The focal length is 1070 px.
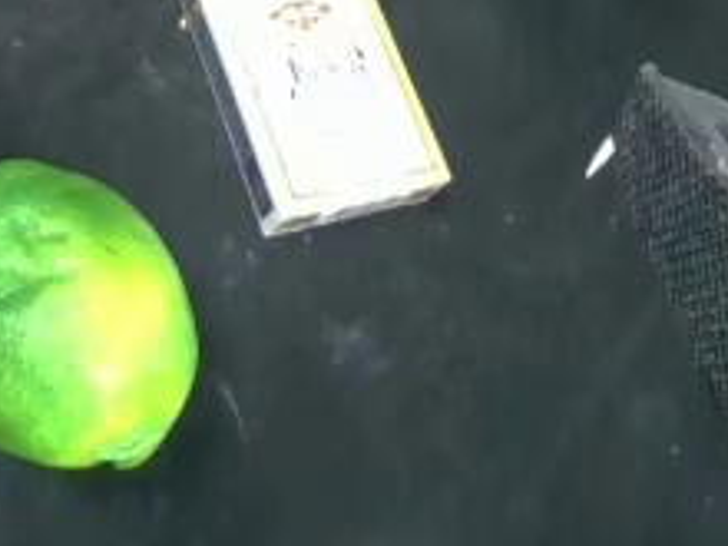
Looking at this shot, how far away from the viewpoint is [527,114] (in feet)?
1.31

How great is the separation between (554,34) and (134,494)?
9.31 inches

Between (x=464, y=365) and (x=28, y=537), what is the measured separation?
0.480ft

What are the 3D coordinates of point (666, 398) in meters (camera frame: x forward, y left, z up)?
(0.384, -0.095, -0.040)

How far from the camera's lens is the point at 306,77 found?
34.3 cm

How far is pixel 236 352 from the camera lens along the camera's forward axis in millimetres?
320

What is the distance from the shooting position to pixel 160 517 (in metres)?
0.29

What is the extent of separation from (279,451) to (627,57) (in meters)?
0.21

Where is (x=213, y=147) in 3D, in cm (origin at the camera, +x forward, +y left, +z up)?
(33.9, 4.8, 4.0)

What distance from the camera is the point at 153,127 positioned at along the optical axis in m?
0.33

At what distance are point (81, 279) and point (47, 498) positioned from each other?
0.07 m

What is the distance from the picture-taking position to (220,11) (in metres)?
0.34

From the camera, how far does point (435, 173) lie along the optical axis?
353 mm

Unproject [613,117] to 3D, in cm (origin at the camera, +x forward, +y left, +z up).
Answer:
(41.8, -8.9, 5.8)

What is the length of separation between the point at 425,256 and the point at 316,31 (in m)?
0.08

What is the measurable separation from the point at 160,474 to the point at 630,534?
0.15m

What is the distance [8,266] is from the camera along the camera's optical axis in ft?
0.79

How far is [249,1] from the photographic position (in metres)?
0.34
